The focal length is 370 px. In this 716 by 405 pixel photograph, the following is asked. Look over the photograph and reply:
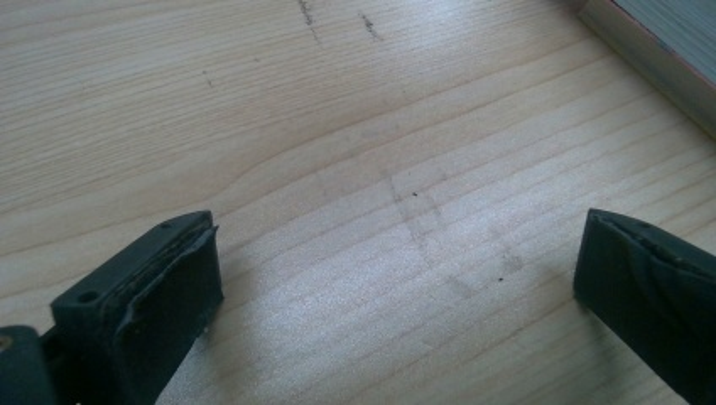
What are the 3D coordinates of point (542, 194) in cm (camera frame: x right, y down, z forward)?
(5.5, -0.2, 10.9)

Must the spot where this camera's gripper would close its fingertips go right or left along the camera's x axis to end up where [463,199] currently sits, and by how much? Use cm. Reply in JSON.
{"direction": "right", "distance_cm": 2.1}

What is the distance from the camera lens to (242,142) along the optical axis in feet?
0.38

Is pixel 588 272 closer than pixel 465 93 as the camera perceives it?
Yes

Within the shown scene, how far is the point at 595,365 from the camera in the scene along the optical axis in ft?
0.29

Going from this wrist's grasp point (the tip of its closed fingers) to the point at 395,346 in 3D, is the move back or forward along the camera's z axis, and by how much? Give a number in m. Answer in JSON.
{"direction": "back", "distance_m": 0.021}

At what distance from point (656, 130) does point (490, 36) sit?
0.06m

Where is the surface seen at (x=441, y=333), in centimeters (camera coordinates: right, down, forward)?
(2.1, 3.3, 9.2)

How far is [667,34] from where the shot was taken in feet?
0.36

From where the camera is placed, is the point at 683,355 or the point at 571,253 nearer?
the point at 683,355

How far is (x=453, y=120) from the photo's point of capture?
120 millimetres

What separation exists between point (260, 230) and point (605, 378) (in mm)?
95

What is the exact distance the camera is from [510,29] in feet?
0.46

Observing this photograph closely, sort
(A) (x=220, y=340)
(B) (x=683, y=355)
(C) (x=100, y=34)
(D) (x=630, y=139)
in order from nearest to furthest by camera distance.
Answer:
1. (B) (x=683, y=355)
2. (A) (x=220, y=340)
3. (D) (x=630, y=139)
4. (C) (x=100, y=34)

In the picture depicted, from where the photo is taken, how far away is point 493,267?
0.10 meters

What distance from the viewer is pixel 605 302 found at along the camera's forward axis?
7.8cm

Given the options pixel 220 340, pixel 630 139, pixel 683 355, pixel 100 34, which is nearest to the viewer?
pixel 683 355

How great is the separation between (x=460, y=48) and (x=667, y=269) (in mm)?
100

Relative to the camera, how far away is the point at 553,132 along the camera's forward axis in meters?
0.12

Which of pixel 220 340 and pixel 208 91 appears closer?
pixel 220 340

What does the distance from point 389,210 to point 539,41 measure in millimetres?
91

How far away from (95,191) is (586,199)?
0.484 ft

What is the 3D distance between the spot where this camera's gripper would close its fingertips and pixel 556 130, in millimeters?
62

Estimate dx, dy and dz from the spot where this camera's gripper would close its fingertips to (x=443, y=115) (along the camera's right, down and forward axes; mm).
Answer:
(18, -35, 9)

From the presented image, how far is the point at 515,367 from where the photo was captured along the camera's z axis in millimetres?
89

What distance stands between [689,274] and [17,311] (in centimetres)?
14.9

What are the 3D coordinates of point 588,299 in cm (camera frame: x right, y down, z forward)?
(5.8, 2.4, 9.0)
